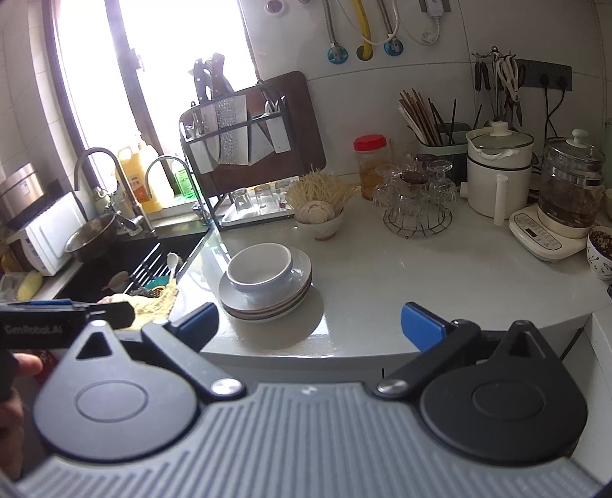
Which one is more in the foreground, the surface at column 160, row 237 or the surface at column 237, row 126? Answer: surface at column 237, row 126
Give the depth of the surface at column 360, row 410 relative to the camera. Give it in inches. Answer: 1.9
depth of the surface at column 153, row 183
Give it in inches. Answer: 39.2
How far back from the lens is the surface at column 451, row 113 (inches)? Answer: 27.6
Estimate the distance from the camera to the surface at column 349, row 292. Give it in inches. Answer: 20.2
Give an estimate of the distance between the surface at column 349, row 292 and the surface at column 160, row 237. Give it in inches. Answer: 29.7
